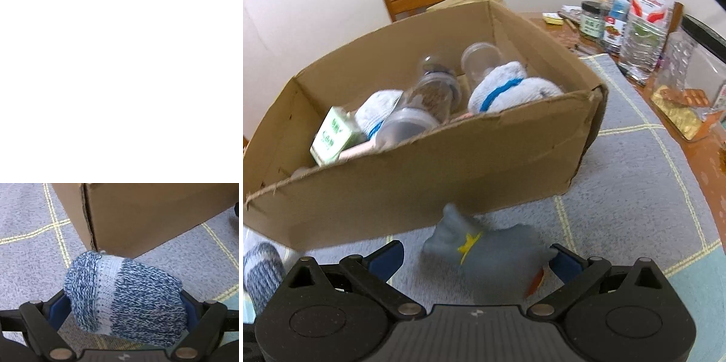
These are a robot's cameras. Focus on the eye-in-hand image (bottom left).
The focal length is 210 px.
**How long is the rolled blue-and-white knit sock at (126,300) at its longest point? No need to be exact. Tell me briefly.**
Probably 8 centimeters.

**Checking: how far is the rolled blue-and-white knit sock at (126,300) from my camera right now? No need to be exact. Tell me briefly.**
Somewhere near 12 centimeters.

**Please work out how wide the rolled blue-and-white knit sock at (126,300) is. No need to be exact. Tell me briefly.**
Around 5 centimeters across.

